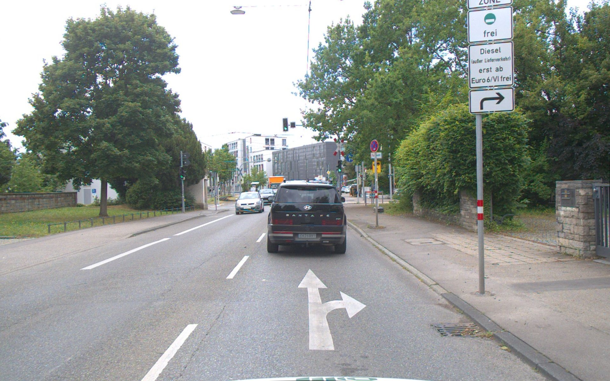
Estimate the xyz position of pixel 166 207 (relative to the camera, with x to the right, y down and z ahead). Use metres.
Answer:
(-11.44, 1.55, 40.99)

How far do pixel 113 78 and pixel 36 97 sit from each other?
3841 millimetres

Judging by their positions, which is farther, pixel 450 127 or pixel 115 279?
pixel 450 127

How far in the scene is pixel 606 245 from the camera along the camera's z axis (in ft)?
31.1

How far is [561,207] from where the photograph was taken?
10.6 meters

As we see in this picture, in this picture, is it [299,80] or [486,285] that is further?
[299,80]

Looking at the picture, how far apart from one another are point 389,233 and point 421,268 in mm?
6827

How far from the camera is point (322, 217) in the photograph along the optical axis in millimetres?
11037

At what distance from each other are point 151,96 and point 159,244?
1752 cm

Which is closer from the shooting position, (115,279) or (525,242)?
(115,279)

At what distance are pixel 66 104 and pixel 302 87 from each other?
1329cm

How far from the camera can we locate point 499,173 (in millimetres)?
15186

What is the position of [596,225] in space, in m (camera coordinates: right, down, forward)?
(5.43, 0.69, 9.73)

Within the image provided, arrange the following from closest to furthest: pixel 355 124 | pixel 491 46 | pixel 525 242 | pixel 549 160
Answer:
pixel 491 46 < pixel 525 242 < pixel 549 160 < pixel 355 124

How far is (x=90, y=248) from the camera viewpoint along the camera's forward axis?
15983mm

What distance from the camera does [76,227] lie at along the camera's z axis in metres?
23.6

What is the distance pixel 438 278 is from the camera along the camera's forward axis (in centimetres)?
858

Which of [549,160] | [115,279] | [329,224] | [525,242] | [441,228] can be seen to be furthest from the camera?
[549,160]

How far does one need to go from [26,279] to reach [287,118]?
1097 inches

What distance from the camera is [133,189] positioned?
41.2 metres

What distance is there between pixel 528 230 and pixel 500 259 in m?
5.89

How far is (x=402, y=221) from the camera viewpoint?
20.2 meters

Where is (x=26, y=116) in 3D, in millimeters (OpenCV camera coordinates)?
(-15328, -3631, 27718)
